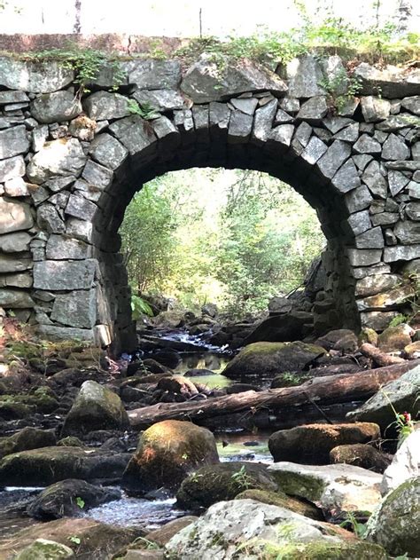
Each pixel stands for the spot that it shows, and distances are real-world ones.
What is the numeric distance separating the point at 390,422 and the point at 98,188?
16.9 feet

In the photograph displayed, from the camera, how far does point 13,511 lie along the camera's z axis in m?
3.17

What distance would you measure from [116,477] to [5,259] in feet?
15.4

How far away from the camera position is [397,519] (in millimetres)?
1902

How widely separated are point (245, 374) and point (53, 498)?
430cm

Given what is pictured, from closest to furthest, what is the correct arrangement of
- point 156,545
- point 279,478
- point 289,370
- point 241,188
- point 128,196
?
1. point 156,545
2. point 279,478
3. point 289,370
4. point 128,196
5. point 241,188

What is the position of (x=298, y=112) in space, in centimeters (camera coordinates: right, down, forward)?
(116, -220, 793)

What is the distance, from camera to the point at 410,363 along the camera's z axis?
16.1 ft

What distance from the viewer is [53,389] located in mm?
6004

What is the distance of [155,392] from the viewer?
221 inches

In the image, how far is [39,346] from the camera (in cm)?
722

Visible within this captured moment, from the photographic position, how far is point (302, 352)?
7207 mm

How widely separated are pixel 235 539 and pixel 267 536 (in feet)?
0.35

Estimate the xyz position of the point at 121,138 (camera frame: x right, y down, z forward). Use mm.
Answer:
(-1128, -1814, 7719)

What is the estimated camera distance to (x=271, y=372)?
714 centimetres

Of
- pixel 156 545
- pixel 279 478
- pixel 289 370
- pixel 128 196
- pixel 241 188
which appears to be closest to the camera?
pixel 156 545

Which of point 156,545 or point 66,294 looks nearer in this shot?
point 156,545

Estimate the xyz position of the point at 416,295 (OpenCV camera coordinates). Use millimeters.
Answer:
(2681, 207, 7816)

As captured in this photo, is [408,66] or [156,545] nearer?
[156,545]

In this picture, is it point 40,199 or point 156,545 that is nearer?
point 156,545

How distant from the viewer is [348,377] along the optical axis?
489cm

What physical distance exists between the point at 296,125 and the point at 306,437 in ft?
17.3

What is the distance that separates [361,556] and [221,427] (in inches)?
123
